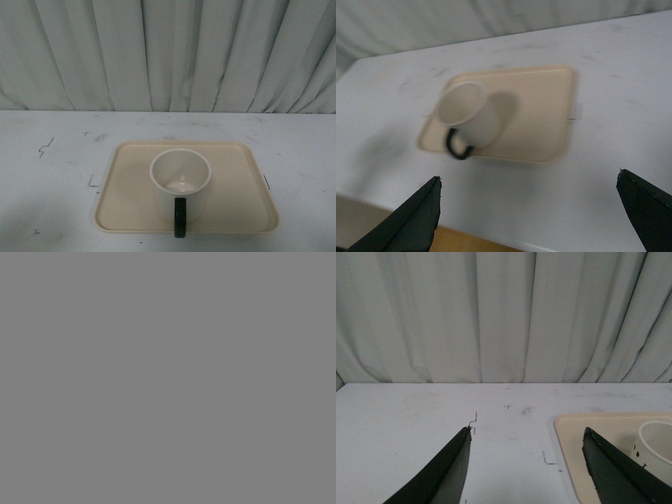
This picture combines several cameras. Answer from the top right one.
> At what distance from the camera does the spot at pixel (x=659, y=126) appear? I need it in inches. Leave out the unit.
12.6
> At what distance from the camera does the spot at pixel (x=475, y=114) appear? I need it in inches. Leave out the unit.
12.8
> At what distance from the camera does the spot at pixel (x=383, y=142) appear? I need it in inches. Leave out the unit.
20.1
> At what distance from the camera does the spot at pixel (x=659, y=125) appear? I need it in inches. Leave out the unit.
12.6
